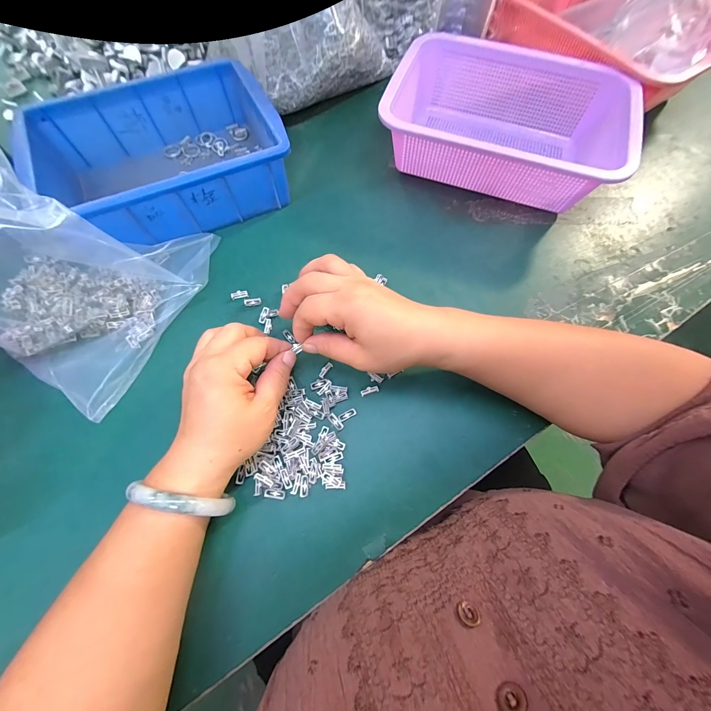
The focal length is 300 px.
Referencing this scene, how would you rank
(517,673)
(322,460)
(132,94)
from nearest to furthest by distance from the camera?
(517,673)
(322,460)
(132,94)

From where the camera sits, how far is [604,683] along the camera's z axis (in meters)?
0.130

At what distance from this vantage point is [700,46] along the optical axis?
1.104 feet

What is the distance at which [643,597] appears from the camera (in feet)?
0.489

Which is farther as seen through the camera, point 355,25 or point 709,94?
point 709,94

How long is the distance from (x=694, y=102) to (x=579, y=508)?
60.7 centimetres

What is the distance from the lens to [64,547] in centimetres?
23.0

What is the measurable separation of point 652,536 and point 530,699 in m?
0.106

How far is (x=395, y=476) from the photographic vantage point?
25.2 cm

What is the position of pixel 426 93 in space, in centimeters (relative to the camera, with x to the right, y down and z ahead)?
(9.5, -35.1, 40.2)

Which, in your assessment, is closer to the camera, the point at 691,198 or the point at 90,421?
the point at 90,421

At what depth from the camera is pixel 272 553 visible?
0.756 feet

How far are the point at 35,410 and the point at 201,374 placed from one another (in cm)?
19.0

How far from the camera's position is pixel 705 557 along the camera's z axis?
0.148 metres

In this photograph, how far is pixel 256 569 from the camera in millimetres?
226

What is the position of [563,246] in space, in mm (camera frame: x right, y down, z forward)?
(235, -122, 338)

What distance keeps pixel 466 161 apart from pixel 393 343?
257 mm

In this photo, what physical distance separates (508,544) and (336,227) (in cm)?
33.4

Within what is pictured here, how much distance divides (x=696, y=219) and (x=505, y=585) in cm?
47.1

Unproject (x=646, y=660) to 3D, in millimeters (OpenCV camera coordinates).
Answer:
(127, 134, 131)

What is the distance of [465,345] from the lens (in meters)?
0.216

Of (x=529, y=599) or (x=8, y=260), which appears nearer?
(x=529, y=599)

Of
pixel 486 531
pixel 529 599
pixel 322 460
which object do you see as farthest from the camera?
pixel 322 460
